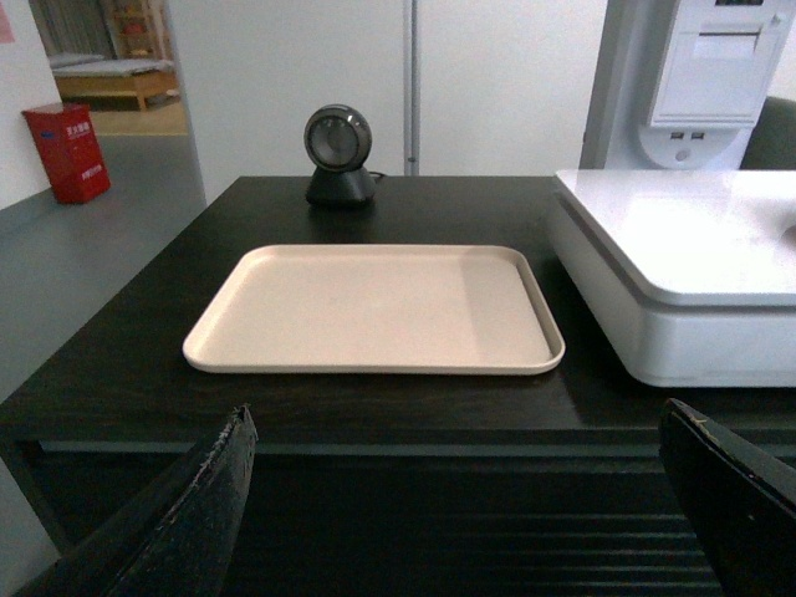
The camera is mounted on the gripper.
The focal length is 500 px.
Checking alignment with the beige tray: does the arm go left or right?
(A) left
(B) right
(A) left

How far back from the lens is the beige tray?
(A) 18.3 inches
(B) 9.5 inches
(A) 18.3 inches

